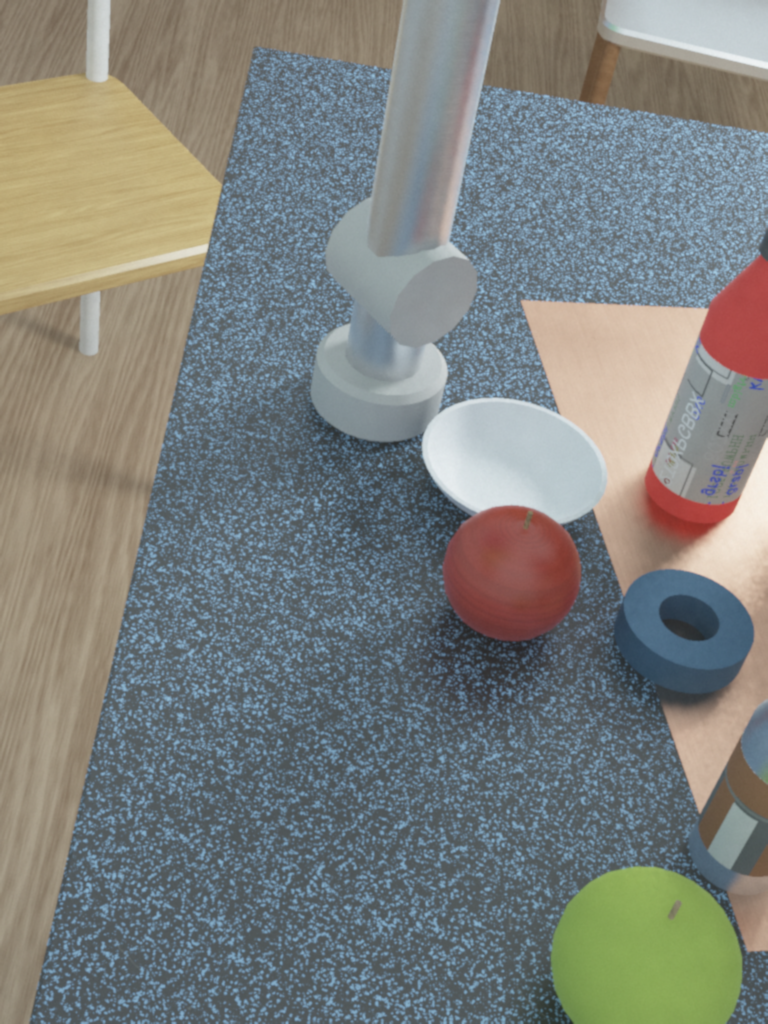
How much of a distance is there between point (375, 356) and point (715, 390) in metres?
0.19

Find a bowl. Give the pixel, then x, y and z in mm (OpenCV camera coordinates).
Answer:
(514,459), at (75, -30, 852)

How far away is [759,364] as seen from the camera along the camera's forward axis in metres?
0.77

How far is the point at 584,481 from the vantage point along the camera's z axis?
833 millimetres

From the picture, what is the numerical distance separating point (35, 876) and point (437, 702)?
40.79 inches

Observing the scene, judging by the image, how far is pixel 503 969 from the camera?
620mm

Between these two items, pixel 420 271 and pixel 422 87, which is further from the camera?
pixel 420 271

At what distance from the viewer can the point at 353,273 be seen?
0.80m

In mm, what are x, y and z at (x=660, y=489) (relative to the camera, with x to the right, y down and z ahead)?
(157, -13, 844)

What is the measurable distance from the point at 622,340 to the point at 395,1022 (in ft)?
1.66

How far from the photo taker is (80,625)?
188.6cm

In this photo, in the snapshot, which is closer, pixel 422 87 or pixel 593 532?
pixel 422 87

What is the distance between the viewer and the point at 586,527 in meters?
0.83

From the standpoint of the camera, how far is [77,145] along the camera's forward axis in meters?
1.84

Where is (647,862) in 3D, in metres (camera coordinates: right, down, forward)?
(0.119, 0.159, 0.670)

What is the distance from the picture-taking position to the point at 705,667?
737mm

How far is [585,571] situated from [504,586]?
10.3cm
